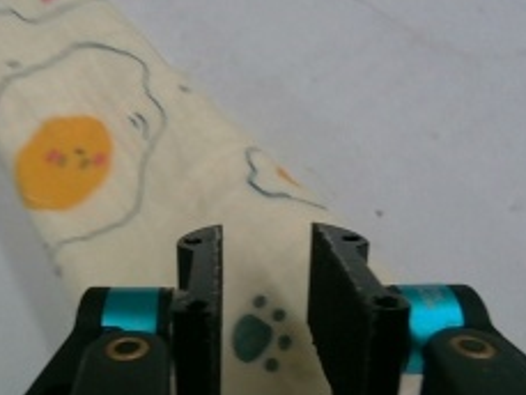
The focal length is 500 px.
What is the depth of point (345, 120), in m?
0.17
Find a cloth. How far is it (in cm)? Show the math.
Position in the image: (136, 168)
Edge pixels: (54, 261), (265, 154)
Apparent size = √((265 − 54)² + (261 − 154)²) = 237 px
Actual size ≈ 6.6 cm
Distance from the camera = focal length × actual size ÷ apparent size = 500 × 6.6 ÷ 237 = 13.9 cm
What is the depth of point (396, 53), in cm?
18.4
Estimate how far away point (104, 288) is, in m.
0.08
